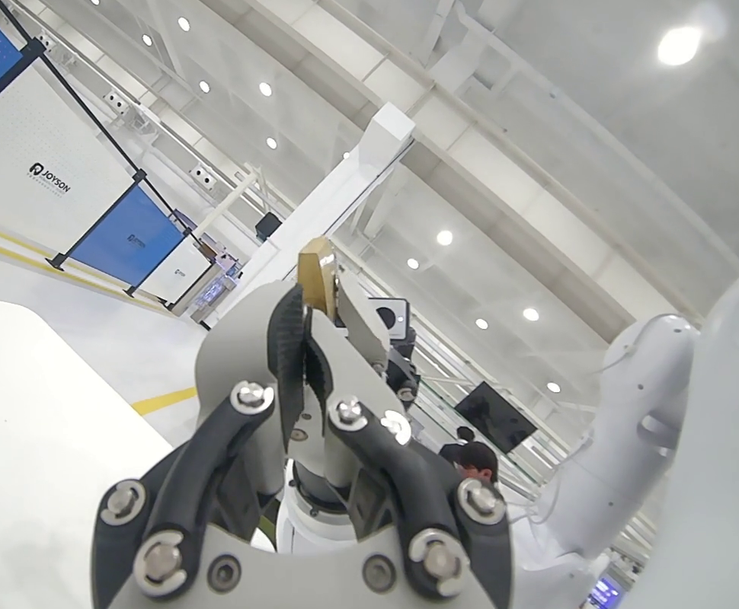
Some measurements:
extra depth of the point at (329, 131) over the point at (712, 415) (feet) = 19.5
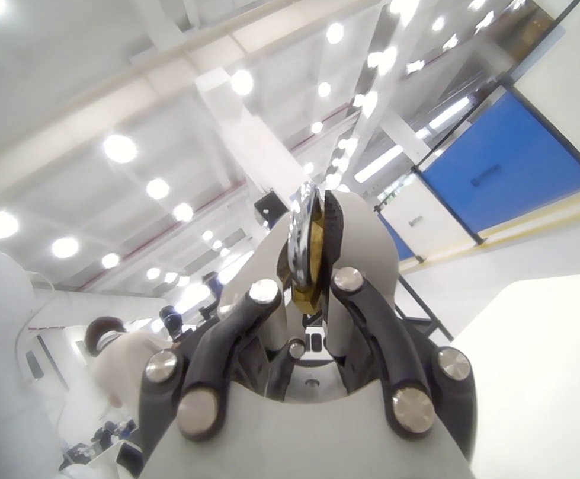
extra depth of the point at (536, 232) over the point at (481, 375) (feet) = 5.5
